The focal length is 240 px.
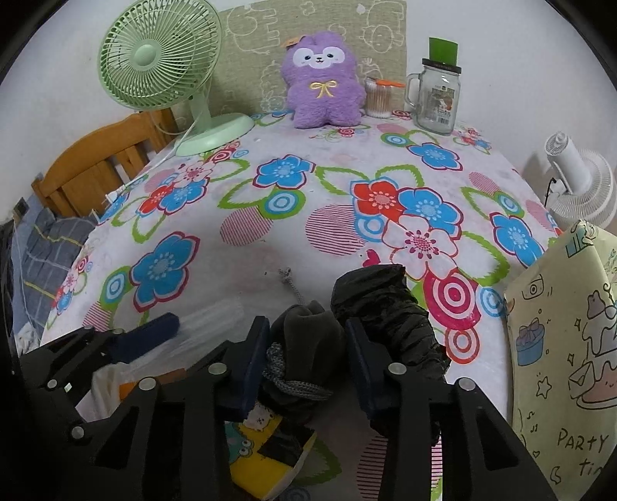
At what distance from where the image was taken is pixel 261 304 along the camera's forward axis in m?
0.170

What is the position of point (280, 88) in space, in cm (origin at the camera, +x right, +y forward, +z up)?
(-5.9, 41.9, 39.0)

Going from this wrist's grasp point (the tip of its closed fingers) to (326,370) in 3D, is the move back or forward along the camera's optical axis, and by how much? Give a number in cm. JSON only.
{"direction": "back", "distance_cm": 2.1}

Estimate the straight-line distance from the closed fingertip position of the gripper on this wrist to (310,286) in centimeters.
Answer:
5.0

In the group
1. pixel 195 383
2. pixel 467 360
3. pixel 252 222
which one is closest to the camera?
pixel 195 383

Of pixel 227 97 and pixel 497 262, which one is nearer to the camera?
pixel 497 262

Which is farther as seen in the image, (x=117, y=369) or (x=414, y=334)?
(x=117, y=369)

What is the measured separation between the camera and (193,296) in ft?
0.590

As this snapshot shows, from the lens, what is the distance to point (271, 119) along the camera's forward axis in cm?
42.4

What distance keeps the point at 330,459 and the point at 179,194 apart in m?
0.331

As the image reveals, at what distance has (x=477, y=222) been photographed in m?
0.198

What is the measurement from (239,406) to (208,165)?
35.0 cm

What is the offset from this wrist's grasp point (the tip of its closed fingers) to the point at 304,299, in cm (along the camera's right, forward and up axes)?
(-0.3, 4.0, 1.1)

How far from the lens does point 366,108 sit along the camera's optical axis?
1.270 feet

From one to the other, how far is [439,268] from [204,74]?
39.8cm

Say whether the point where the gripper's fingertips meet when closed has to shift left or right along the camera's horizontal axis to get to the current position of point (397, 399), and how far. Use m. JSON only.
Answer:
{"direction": "right", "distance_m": 0.029}

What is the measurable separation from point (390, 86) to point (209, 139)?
0.336 meters

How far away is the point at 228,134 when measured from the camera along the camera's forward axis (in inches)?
14.46

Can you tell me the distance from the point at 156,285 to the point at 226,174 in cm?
18.0

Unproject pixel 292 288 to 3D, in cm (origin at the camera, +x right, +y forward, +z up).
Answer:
(-1.0, 17.6, -1.8)

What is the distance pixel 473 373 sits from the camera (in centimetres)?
11.9

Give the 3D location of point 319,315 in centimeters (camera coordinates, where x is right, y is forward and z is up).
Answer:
(0.6, 11.0, -2.4)

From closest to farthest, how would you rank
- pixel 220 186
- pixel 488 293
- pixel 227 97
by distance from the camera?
pixel 488 293
pixel 220 186
pixel 227 97

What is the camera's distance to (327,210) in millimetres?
223

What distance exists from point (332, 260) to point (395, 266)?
0.205 feet

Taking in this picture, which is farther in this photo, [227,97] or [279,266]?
[227,97]

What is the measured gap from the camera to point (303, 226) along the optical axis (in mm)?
214
